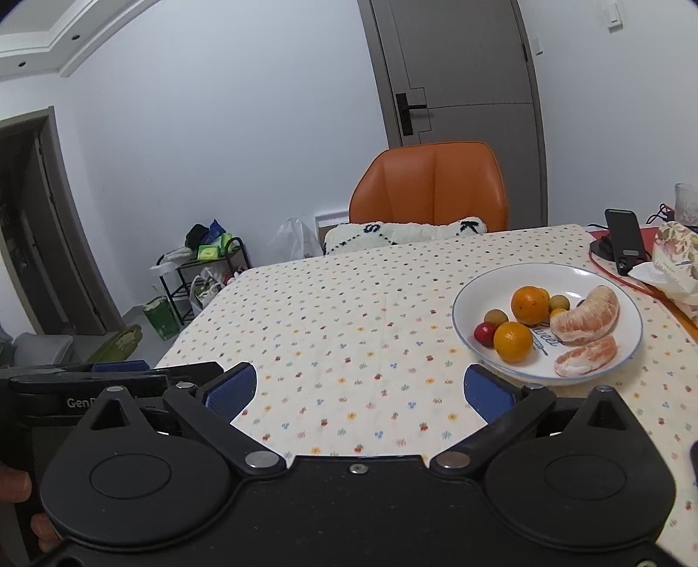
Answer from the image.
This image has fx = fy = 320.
Give the 3D distance separating point (175, 297) and point (400, 229).
Answer: ~1.88 m
Roughly how far is point (616, 374) from point (193, 103) in the actual scene?
Answer: ~2.22 m
How far apart, point to point, are point (627, 240) and point (392, 84)?
Answer: ~1.50 m
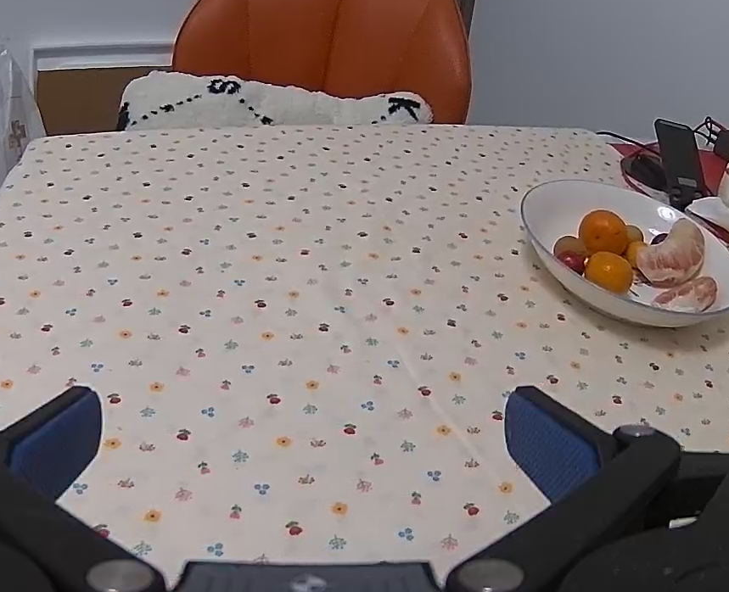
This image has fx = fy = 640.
Give the 3D distance separating point (584, 86) and point (135, 91).
Answer: ~1.11 m
Roughly how far is point (233, 104) from point (584, 37) in the actual scene?
Answer: ~1.01 m
How far apart, point to point, are point (584, 549) and point (183, 499)?
Answer: ~0.25 m
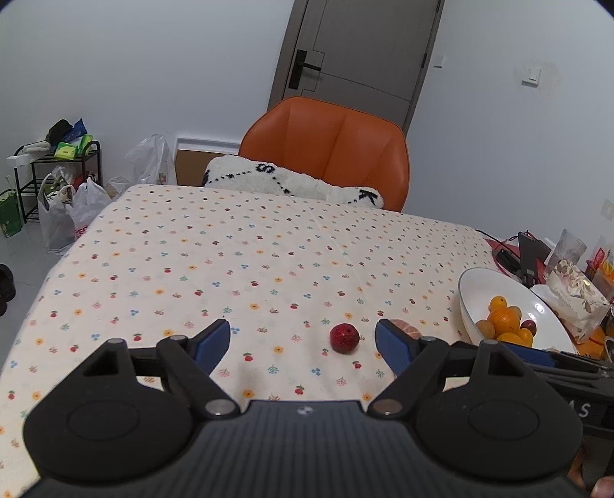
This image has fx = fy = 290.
Give the 3D distance separating point (355, 99) and point (356, 23).
Answer: ~0.49 m
Roughly how far is point (246, 104) from point (489, 299) in the actual scene?
Answer: ~1.52 m
How far apart, point to point, are point (105, 100) and point (462, 238)?
Answer: ~1.83 m
